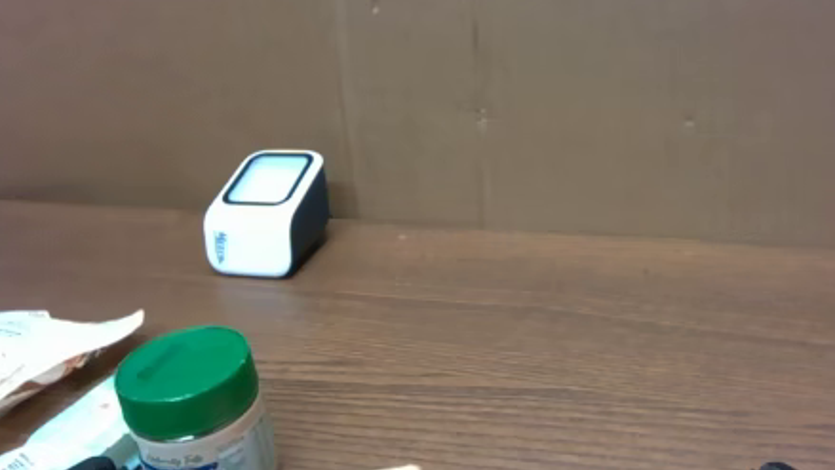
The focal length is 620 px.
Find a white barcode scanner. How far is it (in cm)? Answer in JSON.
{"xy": [269, 212], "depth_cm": 55.8}
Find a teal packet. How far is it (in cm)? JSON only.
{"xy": [86, 432], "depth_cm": 35.8}
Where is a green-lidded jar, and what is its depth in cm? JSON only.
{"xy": [193, 404], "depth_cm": 28.8}
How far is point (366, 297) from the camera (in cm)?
53.3
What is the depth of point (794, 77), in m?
0.510
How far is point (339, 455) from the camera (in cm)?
36.3
